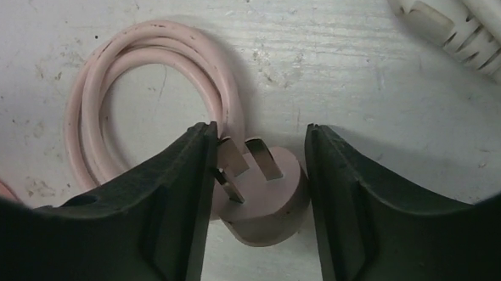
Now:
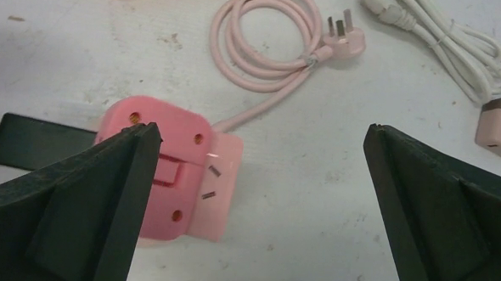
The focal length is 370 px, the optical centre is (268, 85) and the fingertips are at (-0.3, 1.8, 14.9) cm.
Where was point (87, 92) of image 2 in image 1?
[38, 64]
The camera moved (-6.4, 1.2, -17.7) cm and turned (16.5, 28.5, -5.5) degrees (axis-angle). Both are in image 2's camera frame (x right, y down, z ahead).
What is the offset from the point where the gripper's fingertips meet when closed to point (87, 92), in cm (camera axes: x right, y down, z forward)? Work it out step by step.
Same point in image 1: (38, 64)
Lens distortion: small
With the camera's turn undone = (38, 64) rotated by (-16.5, -28.5, 5.5) degrees = (-395, 146)
Disparity in x = -395 - 87 = -482 px
Pixels from centre = -395 - 268 = -663 px
Depth = (focal length * move right - pixels from centre * move ahead) / disparity = (370 * (-6.4) - (-663) * (-17.7)) / (-482) = (-2368 - 11735.1) / (-482) = -14103.1 / (-482) = 29.3 cm
Right of the camera ~ -14.5 cm
Down from the camera ~ 0.6 cm
From the fingertips = (right, down, depth) - fingertips = (-14.5, 0.6, 29.3) - (-0.3, 1.8, 14.9) = (-14.2, -1.2, 14.4) cm
Between the fingers? no
